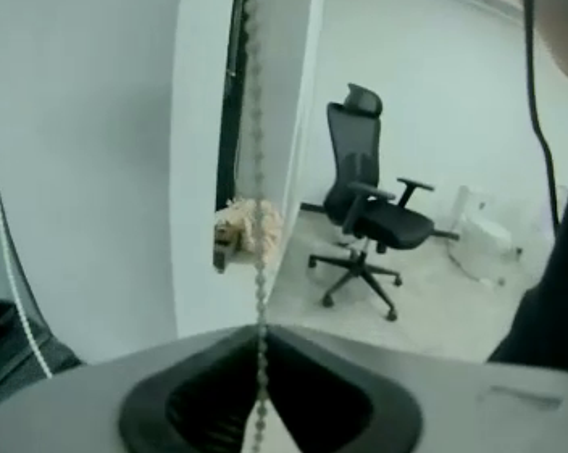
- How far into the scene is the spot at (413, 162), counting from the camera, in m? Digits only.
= 2.20
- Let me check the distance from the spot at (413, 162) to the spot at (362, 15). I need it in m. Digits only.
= 1.44
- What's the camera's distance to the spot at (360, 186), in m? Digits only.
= 1.10
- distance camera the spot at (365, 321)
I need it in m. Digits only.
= 1.24
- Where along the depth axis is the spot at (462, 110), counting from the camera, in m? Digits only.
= 1.93
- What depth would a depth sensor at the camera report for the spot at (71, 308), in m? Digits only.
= 0.28
